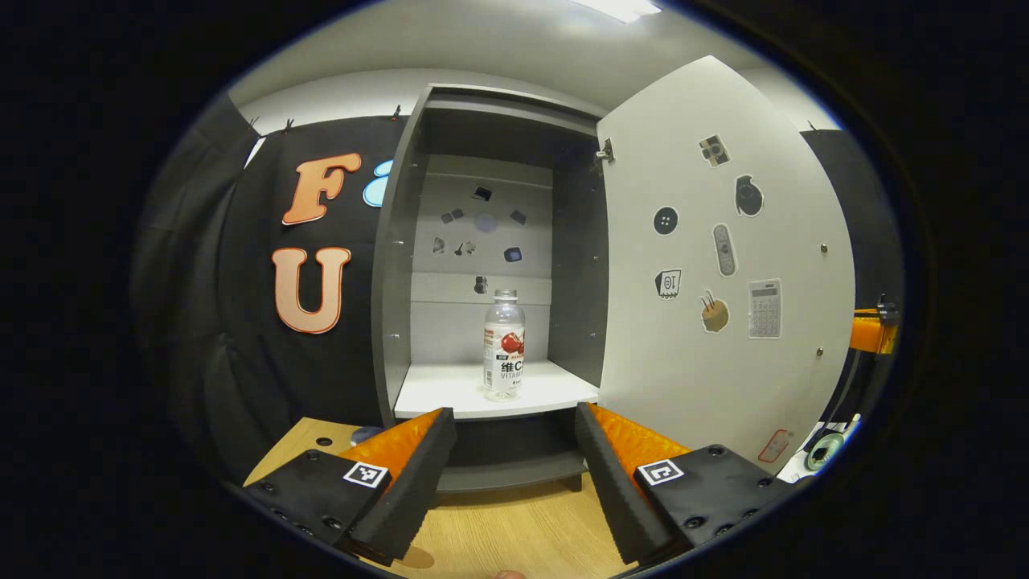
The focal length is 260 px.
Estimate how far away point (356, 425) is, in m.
0.632
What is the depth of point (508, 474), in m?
0.371
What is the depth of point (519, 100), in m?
0.345
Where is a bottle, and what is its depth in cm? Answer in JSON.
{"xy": [505, 316], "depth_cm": 36.2}
